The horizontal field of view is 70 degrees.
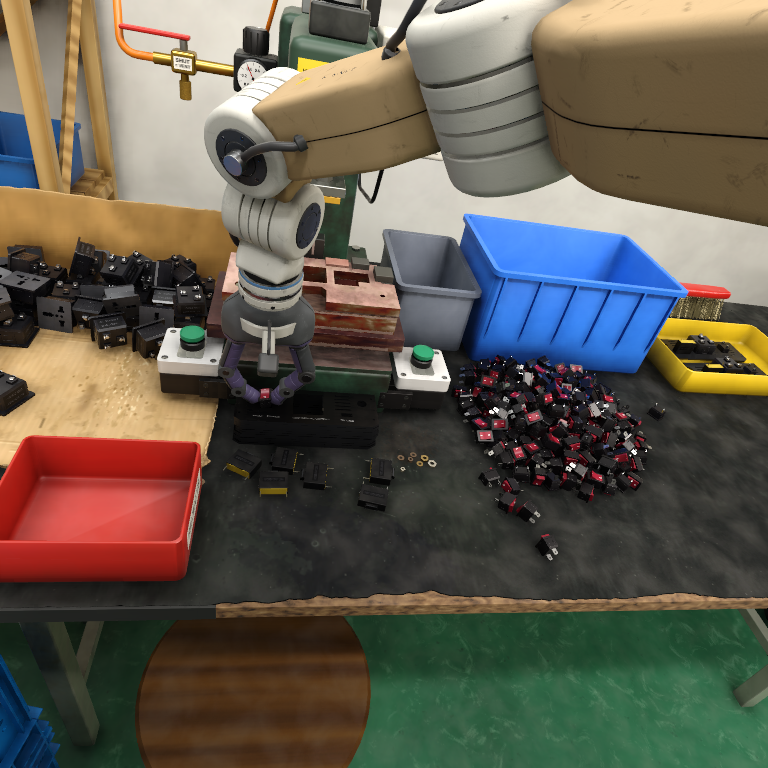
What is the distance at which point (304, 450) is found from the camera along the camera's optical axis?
0.649 metres

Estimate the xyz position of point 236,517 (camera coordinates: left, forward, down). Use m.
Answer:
(0.151, 0.559, 0.136)

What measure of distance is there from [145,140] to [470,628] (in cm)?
142.4

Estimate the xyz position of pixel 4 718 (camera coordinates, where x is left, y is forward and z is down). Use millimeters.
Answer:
(441, 636, 389)

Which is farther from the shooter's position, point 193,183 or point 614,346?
point 193,183

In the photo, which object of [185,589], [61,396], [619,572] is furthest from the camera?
[61,396]

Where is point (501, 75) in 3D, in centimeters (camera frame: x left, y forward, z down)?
(-5.2, 24.0, -13.6)

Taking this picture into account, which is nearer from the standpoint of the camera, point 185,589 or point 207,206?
point 185,589

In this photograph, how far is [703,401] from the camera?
0.892 meters

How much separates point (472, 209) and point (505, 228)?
64.4 cm

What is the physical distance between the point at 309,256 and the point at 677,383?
0.624 m

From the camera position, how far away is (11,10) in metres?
0.855

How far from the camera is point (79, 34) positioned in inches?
42.97

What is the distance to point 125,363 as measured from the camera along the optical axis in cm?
70.8

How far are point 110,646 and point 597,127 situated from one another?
1.314m

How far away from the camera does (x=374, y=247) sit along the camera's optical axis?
157.8 centimetres

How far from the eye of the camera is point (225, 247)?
0.873 meters

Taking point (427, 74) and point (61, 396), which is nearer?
point (427, 74)

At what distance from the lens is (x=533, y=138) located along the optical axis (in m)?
0.256

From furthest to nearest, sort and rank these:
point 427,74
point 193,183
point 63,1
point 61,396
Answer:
point 193,183 → point 63,1 → point 61,396 → point 427,74

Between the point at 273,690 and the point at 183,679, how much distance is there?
11.7cm

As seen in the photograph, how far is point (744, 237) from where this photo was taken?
1.697 metres

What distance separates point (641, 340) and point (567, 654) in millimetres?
843
